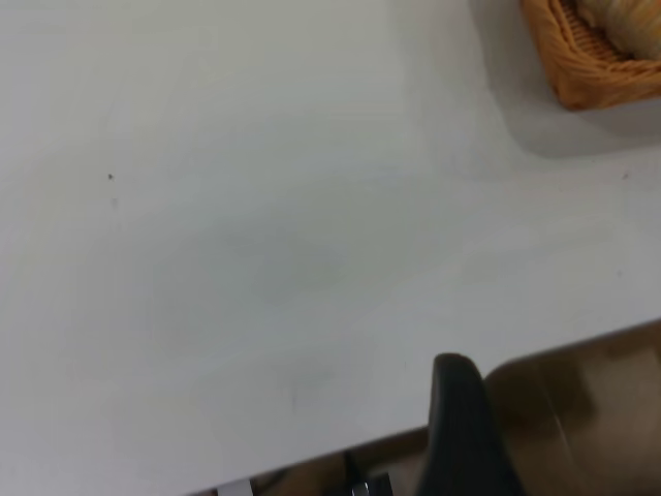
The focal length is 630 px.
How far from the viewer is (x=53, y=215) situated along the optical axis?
42.7 cm

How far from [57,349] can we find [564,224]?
329 millimetres

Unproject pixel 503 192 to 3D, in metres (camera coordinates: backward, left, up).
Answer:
(-0.425, -0.111, 0.042)

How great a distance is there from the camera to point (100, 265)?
41.2 centimetres

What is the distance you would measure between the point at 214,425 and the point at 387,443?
0.329 ft

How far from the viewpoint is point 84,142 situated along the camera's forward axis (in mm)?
450

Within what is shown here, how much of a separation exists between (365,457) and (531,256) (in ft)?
0.535

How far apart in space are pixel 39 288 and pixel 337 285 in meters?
0.189

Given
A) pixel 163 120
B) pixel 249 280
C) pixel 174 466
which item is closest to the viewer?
pixel 174 466

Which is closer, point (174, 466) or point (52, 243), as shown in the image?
point (174, 466)

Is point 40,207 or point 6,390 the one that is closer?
point 6,390

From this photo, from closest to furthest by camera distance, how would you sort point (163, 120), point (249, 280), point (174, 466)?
1. point (174, 466)
2. point (249, 280)
3. point (163, 120)

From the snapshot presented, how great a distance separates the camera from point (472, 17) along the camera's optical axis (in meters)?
0.488

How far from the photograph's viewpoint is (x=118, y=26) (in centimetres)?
49.0

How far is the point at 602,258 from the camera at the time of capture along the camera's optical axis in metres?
0.403

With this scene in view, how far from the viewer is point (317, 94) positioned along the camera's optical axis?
0.462 meters

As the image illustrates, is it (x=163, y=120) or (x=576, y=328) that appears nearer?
(x=576, y=328)

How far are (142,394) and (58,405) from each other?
1.92 inches

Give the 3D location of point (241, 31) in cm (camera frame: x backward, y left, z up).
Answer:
(-48.6, 7.4, 17.1)

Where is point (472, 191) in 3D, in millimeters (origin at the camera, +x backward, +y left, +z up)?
(-426, -91, 43)

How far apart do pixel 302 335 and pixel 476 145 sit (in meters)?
0.181

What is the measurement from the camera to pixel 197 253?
0.413m

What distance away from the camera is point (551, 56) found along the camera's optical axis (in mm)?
408
